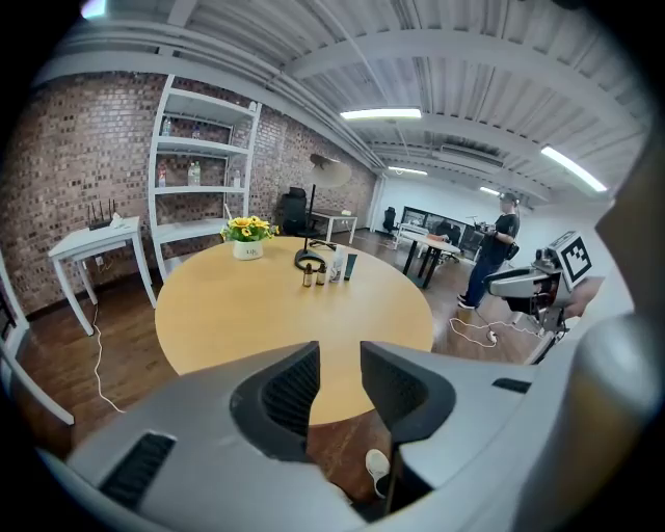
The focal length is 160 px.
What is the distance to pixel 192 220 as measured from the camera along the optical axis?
1507mm

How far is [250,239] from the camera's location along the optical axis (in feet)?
1.962

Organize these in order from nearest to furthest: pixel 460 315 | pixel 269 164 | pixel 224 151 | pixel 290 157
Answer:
pixel 224 151
pixel 460 315
pixel 269 164
pixel 290 157

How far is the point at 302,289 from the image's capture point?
51.5 cm

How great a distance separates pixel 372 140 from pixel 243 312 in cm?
502.4

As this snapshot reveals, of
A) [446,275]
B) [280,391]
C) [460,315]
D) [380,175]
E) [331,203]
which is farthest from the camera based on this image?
[380,175]

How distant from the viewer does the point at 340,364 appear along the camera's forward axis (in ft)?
0.944

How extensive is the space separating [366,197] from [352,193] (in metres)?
1.119

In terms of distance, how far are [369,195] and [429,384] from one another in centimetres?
639.3

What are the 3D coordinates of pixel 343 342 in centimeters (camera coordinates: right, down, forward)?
(1.7, 18.9, 34.2)

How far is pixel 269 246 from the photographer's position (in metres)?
0.810

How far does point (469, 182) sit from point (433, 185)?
1.136m

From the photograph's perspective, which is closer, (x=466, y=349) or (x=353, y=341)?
(x=353, y=341)

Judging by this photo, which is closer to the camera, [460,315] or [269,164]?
[460,315]

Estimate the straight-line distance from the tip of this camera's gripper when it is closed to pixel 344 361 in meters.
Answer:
0.242

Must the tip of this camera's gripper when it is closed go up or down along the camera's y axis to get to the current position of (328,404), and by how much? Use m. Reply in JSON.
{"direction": "down", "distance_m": 0.186}

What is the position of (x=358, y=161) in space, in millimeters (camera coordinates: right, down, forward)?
(708, -3095, 4346)

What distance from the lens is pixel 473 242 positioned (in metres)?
4.087

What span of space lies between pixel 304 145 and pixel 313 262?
9.652 feet

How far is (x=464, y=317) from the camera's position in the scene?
1.781 m

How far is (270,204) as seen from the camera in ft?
8.171

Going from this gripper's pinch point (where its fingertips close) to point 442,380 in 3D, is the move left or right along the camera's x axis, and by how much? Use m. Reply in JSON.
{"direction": "right", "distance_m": 0.037}

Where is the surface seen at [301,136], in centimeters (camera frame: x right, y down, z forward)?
(-63.8, -233.4, 243.7)

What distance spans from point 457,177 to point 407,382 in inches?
230.98

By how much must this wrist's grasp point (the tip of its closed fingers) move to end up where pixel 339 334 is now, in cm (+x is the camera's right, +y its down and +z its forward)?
(0.0, 12.5, 25.4)

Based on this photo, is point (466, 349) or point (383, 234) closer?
point (466, 349)

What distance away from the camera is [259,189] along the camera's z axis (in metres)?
2.207
